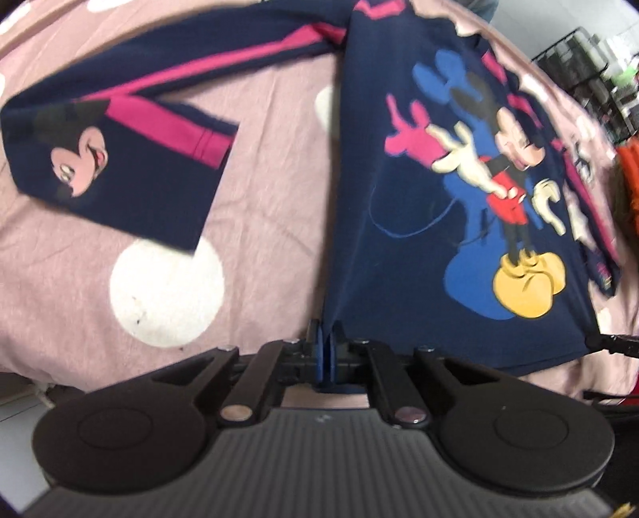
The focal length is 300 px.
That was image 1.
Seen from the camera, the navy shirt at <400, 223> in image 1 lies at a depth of two hundred fifteen millimetres.
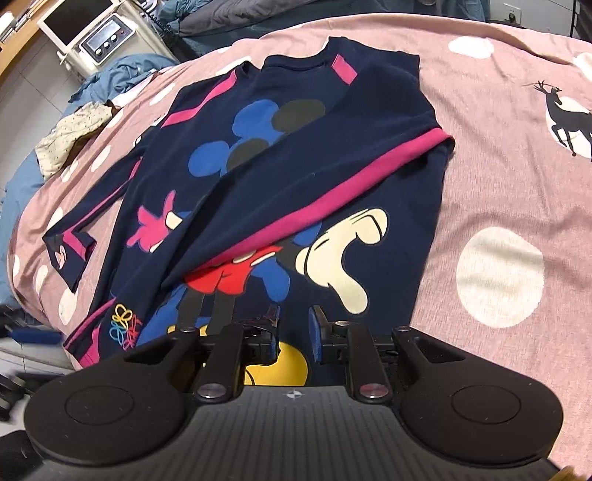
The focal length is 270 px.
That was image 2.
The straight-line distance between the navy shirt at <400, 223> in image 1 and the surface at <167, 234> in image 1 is one hundred sixty-one millimetres.
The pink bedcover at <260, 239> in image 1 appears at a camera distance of one hundred eighty-three millimetres.
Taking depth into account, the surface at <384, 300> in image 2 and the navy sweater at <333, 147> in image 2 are one hundred thirty-three millimetres apart.
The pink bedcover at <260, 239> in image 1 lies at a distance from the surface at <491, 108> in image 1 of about three hundred fifty millimetres.
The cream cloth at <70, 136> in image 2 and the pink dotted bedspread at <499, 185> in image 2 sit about eight hundred fifteen millimetres from each other.
